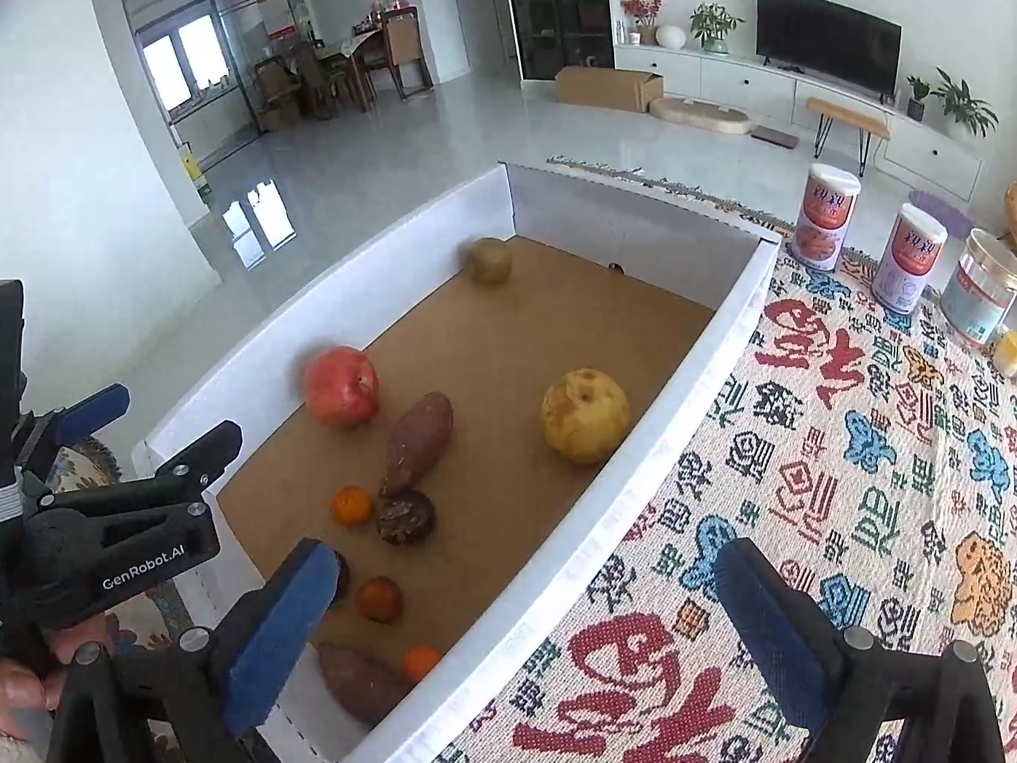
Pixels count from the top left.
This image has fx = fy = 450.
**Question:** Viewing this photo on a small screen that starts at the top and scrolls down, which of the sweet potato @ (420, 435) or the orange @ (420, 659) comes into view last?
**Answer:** The orange

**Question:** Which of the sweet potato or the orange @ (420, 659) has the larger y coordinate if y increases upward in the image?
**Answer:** The sweet potato

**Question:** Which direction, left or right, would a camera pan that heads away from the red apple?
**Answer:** Right

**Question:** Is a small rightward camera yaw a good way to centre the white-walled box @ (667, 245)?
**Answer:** Yes

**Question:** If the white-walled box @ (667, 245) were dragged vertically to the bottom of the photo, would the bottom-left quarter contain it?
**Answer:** No

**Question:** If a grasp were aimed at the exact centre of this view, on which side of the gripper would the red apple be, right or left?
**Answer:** Left

